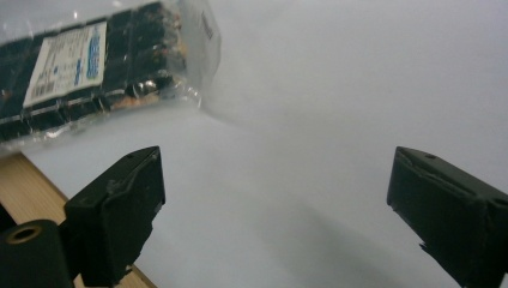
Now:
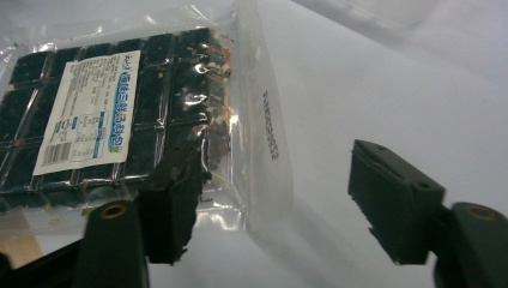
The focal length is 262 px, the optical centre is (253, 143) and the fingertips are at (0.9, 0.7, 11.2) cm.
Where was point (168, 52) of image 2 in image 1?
[129, 19]
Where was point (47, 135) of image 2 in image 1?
[32, 81]
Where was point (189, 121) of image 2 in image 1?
[151, 52]
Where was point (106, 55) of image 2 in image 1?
[77, 28]
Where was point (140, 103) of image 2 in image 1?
[110, 49]
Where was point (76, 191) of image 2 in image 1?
[61, 111]
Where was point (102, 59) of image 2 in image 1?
[75, 31]
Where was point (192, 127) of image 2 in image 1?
[153, 54]
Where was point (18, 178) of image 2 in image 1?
[10, 111]
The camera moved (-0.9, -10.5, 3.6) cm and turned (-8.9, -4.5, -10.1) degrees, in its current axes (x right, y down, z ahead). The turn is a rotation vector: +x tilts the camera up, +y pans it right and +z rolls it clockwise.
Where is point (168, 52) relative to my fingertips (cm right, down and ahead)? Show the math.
In image 1: (129, 19)
Lens distortion: small
Corrected for the turn = (129, 19) rotated by (8.9, 4.5, 10.1) degrees = (171, -50)
Disparity in y = -50 - 52 = -102 px
Pixels from centre = -50 - 143 = -193 px
Depth = (focal length · move down - pixels from centre · move ahead) / disparity = (262 · (-10.5) - (-193) · 3.6) / (-102) = (-2751 - (-694.8)) / (-102) = -2056.2 / (-102) = 20.2 cm
Right of the camera = (x - centre x) · depth / focal length = (168 - 253) · 20.2 / 262 = -6.6 cm
Down from the camera = (y - centre y) · depth / focal length = (52 - 143) · 20.2 / 262 = -7.0 cm
From the fingertips = (right, down, depth) - fingertips = (-6.6, -7.0, 20.2) - (0.9, 0.7, 11.2) = (-7.5, -7.7, 9.0) cm
If I closed now, would that point be between the fingertips? no
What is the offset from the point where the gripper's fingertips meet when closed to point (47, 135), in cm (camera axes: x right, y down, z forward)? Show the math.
In image 1: (32, 81)
Lens distortion: small
Corrected for the turn = (32, 81) rotated by (8.9, 4.5, 10.1) degrees = (71, 4)
Disparity in y = 4 - 135 = -131 px
Pixels from centre = 4 - 143 = -139 px
Depth = (focal length · move down - pixels from centre · move ahead) / disparity = (262 · (-10.5) - (-139) · 3.6) / (-131) = (-2751 - (-500.4)) / (-131) = -2250.6 / (-131) = 17.2 cm
Right of the camera ≈ -13.7 cm
Down from the camera ≈ -0.6 cm
From the fingertips = (right, down, depth) - fingertips = (-13.7, -0.6, 17.2) - (0.9, 0.7, 11.2) = (-14.6, -1.3, 6.0) cm
If I closed now, would that point be between the fingertips? no
